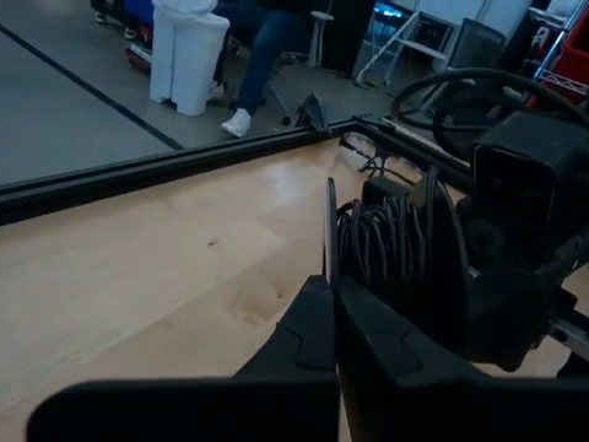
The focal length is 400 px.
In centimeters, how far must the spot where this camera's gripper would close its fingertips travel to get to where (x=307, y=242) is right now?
25.6

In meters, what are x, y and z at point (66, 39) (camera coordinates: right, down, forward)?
(-1.799, -1.432, 3.143)

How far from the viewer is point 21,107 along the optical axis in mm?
2051

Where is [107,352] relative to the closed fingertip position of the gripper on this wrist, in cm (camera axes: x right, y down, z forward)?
(-11.5, 5.3, 11.0)

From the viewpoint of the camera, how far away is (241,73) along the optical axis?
338.3 cm

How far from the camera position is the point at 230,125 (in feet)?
8.477

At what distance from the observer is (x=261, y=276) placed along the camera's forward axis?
1.011ft

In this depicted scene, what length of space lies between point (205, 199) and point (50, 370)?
20.2cm

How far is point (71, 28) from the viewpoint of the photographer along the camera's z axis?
11.273 ft

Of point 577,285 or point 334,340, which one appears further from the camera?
point 577,285

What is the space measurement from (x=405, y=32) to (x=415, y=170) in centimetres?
465.9

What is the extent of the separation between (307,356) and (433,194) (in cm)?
8.6

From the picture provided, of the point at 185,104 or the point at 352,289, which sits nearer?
the point at 352,289

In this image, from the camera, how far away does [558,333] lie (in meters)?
0.198

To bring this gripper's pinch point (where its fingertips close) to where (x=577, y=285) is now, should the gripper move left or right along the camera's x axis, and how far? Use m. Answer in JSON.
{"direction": "right", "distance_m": 0.313}

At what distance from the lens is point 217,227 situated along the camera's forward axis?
343mm

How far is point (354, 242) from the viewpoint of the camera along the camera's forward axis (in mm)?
126

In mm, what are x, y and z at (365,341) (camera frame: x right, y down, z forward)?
(13, 22, 72)

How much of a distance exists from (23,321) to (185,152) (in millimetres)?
219

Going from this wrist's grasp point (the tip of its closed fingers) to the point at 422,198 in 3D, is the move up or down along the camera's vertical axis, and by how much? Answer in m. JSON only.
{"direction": "up", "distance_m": 0.028}

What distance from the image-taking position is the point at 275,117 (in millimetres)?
2966

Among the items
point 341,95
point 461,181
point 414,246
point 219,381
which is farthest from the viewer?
point 341,95

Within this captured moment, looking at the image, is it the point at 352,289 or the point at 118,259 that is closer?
the point at 352,289

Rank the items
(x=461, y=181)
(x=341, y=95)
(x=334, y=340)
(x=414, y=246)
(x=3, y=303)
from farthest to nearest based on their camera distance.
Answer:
(x=341, y=95), (x=461, y=181), (x=3, y=303), (x=414, y=246), (x=334, y=340)

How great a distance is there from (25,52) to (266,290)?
127.45 inches

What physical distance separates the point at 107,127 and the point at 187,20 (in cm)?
79.1

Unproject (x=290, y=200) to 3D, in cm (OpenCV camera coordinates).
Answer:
(-0.4, -2.1, 41.9)
